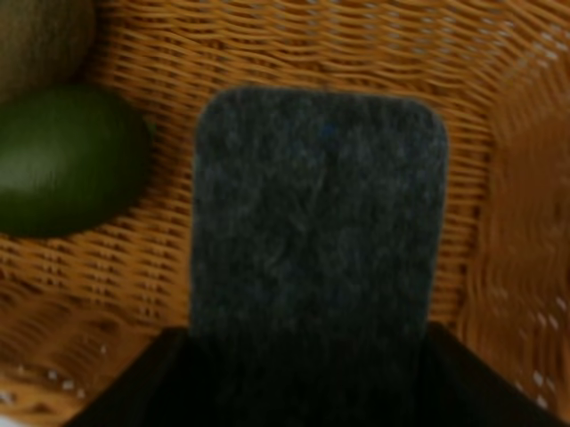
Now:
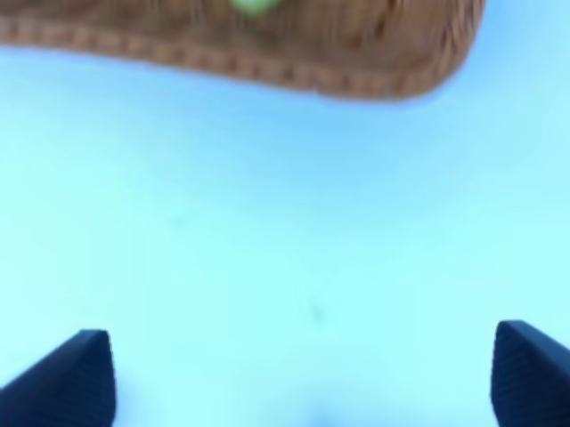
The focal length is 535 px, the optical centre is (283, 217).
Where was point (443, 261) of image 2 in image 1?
out of view
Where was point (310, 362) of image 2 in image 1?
out of view
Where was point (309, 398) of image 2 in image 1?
out of view
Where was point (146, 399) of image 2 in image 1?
out of view
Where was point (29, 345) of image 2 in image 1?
out of view
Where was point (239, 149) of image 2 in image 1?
out of view
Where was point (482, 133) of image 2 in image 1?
out of view
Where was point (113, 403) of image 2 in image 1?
on the gripper
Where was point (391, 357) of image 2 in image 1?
out of view
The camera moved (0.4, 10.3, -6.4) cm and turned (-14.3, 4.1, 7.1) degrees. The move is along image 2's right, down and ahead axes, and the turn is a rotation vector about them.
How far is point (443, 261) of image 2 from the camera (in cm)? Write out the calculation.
Same point in image 1: out of view, so can't triangulate
Estimated depth ≈ 32.7 cm
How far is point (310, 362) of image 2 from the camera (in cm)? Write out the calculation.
Same point in image 1: out of view, so can't triangulate
Estimated depth ≈ 33.9 cm
